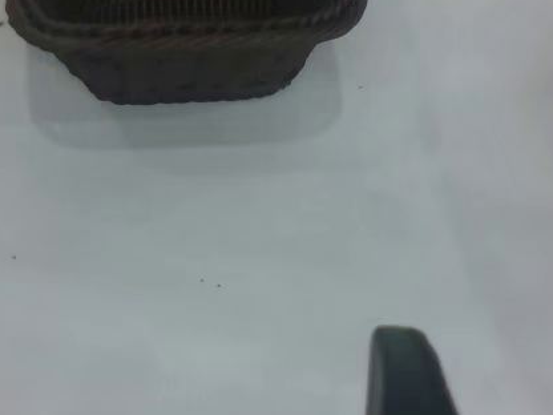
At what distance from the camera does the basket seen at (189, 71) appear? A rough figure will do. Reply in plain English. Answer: The range from the camera to the basket seen at (189, 71) is 0.46 m.
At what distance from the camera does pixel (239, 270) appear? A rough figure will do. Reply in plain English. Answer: The range from the camera to pixel (239, 270) is 0.47 m.
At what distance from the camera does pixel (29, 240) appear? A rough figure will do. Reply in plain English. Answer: The range from the camera to pixel (29, 240) is 0.46 m.
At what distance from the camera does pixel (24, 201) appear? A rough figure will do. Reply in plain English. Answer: The range from the camera to pixel (24, 201) is 0.48 m.
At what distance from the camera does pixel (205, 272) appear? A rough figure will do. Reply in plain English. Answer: The range from the camera to pixel (205, 272) is 0.47 m.
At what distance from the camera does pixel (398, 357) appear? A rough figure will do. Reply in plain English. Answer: The range from the camera to pixel (398, 357) is 0.11 m.
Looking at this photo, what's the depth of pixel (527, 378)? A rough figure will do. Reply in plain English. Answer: Pixel (527, 378) appears at a camera distance of 0.47 m.
